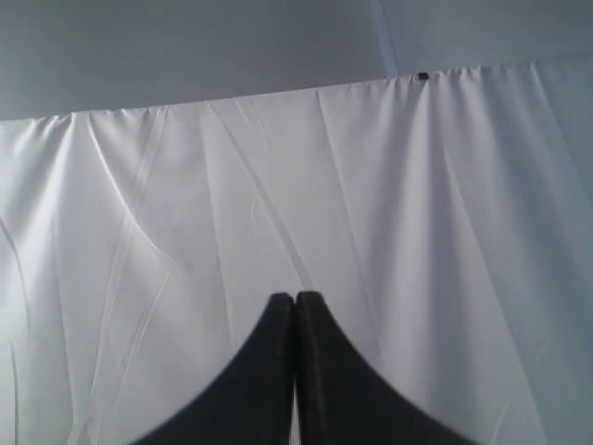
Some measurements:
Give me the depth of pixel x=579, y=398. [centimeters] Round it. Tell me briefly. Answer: Maybe 84 centimetres.
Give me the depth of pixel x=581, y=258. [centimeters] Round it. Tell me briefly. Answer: Maybe 89 centimetres.
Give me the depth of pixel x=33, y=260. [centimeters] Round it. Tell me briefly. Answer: Maybe 82 centimetres.
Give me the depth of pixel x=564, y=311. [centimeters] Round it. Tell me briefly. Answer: Maybe 87 centimetres.
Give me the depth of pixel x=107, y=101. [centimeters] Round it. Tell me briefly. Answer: Maybe 100 centimetres.
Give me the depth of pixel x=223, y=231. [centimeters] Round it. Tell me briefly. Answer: Maybe 85 centimetres.
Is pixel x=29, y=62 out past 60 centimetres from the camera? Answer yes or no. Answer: yes
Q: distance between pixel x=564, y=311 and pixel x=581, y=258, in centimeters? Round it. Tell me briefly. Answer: roughly 11 centimetres
